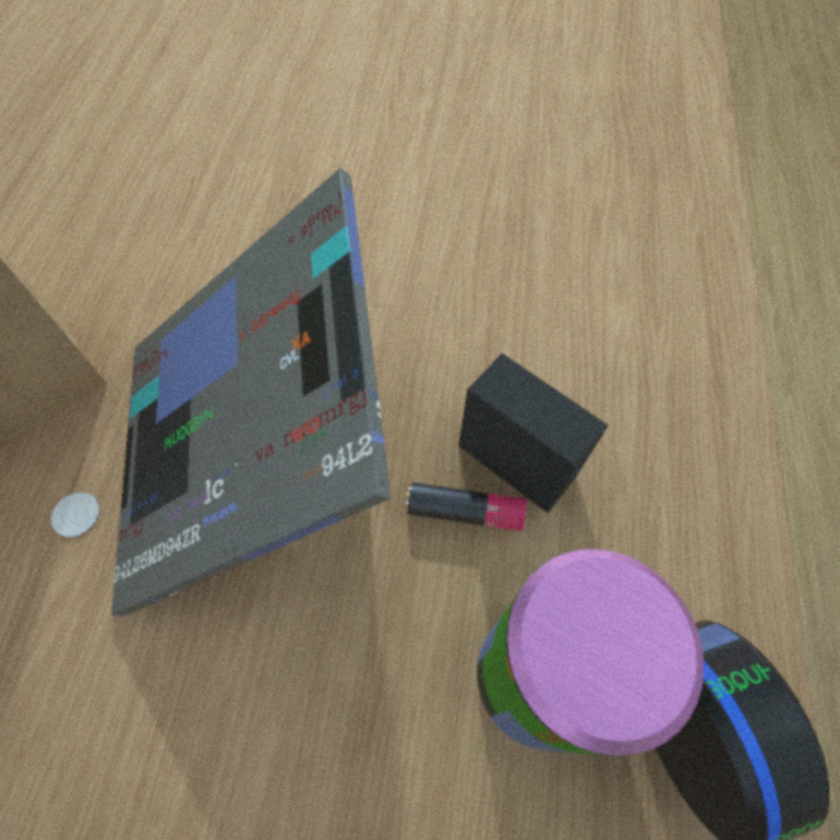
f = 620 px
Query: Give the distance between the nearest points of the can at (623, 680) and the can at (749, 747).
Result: 0.7 cm.
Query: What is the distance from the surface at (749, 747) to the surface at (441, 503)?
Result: 17.3 cm.
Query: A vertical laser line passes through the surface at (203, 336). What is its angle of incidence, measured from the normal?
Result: 41°.
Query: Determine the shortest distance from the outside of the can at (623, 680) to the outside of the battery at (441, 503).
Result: 4.1 cm.
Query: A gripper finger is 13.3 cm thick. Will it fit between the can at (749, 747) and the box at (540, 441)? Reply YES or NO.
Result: NO.
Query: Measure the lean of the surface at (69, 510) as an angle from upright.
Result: 90°.
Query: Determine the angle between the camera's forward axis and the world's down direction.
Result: 27°.
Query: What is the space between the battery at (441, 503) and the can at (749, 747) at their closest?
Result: 8.2 cm.
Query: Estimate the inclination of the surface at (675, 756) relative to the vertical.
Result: 0°.
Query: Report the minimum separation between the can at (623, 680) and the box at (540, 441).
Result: 5.4 cm.
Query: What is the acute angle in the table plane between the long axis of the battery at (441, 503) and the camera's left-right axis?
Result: 9°.
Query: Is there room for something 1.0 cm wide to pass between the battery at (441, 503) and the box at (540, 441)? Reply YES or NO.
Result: NO.
